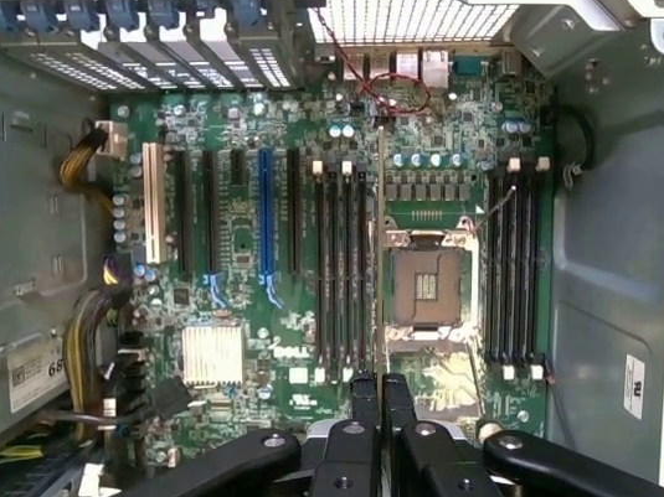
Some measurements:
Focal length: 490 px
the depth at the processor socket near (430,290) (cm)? 35.6
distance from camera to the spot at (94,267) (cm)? 34.9
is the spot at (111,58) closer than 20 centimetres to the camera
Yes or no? No.
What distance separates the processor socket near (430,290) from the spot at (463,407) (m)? 0.092
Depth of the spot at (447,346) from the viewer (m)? 0.352
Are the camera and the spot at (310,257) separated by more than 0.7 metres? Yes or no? No.
